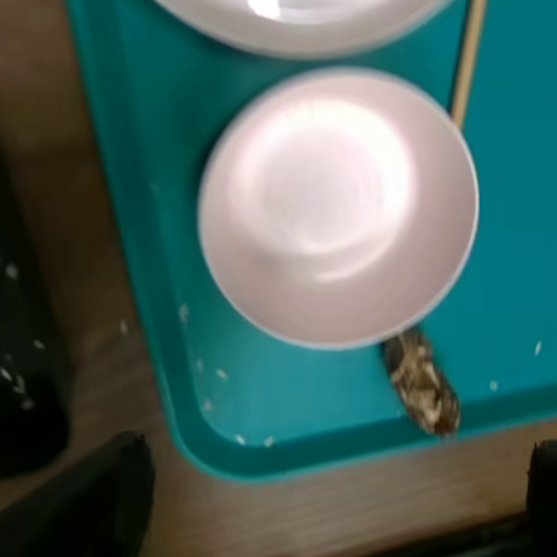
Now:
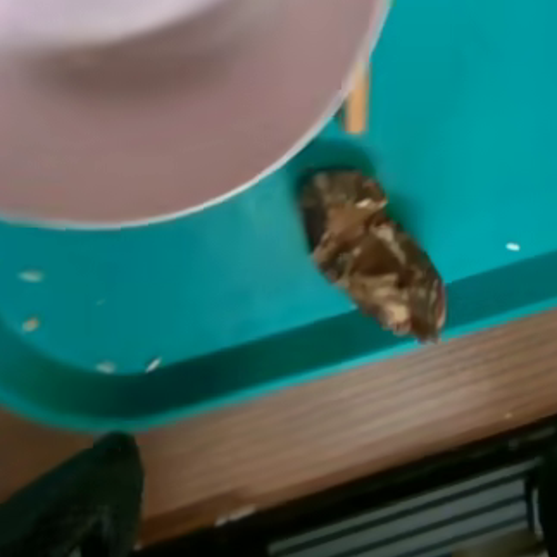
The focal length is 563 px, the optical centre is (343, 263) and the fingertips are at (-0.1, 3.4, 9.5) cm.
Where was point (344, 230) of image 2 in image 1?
[408, 363]
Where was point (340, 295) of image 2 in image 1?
[396, 403]
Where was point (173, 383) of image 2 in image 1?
[280, 454]
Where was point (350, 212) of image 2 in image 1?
[413, 353]
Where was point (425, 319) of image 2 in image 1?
[449, 420]
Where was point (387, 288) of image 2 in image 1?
[428, 399]
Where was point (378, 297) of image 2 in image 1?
[422, 404]
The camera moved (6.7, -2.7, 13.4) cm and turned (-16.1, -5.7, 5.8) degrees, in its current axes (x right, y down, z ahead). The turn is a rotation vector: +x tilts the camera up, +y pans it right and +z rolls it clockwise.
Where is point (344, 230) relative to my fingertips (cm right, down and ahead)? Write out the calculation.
Match in image 1: (408, 363)
Lens distortion: small
Corrected for the turn = (408, 363) rotated by (16.1, 5.7, -5.8) degrees = (467, 194)
Parallax in x = 467 - 344 = 123 px
Pixels from centre = 467 - 343 = 124 px
Depth = (focal length * move right - pixels from centre * move ahead) / parallax = (563 * 6.7 - 124 * 13.4) / 123 = (3772.1 - 1661.6) / 123 = 2110.5 / 123 = 17.2 cm
Right of the camera = (x - centre x) * depth / focal length = (344 - 343) * 17.2 / 563 = 0.0 cm
Down from the camera = (y - centre y) * depth / focal length = (230 - 263) * 17.2 / 563 = -1.0 cm
From the fingertips = (right, down, depth) - fingertips = (0.0, -1.0, 17.2) - (-0.1, 3.4, 9.5) = (0.1, -4.4, 7.7) cm
Is that point where the fingertips would close? no
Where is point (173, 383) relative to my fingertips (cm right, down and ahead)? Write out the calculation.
Match in image 1: (280, 454)
Lens distortion: small
Corrected for the turn = (280, 454) rotated by (16.1, 5.7, -5.8) degrees = (349, 291)
Parallax in x = 349 - 173 = 176 px
Pixels from centre = 349 - 343 = 6 px
Depth = (focal length * move right - pixels from centre * move ahead) / parallax = (563 * 6.7 - 6 * 13.4) / 176 = (3772.1 - 80.4) / 176 = 3691.7 / 176 = 21.0 cm
Right of the camera = (x - centre x) * depth / focal length = (173 - 343) * 21.0 / 563 = -6.3 cm
Down from the camera = (y - centre y) * depth / focal length = (383 - 263) * 21.0 / 563 = 4.5 cm
From the fingertips = (right, down, depth) - fingertips = (-6.3, 4.5, 21.0) - (-0.1, 3.4, 9.5) = (-6.2, 1.1, 11.5) cm
Is that point where the fingertips would close? no
